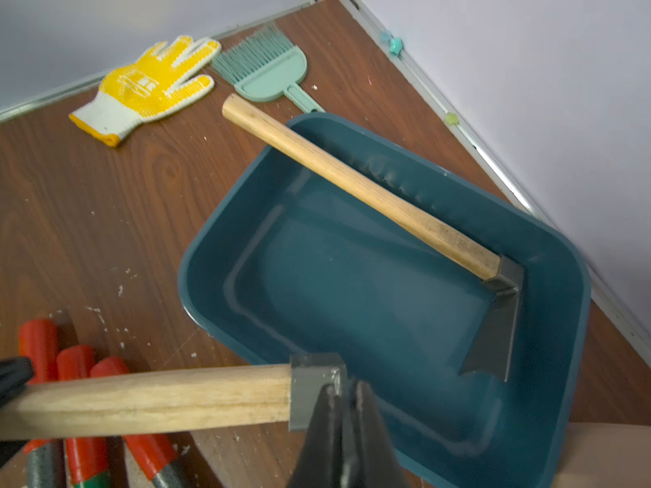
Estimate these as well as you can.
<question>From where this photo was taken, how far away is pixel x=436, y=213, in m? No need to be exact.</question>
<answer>0.33 m</answer>
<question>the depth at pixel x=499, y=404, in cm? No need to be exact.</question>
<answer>27 cm</answer>
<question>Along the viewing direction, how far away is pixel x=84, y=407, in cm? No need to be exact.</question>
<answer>14 cm</answer>
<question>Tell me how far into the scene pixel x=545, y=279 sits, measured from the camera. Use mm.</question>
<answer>288 mm</answer>
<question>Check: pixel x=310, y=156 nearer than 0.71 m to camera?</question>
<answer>yes</answer>
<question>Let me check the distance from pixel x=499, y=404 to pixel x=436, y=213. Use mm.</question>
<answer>201 mm</answer>
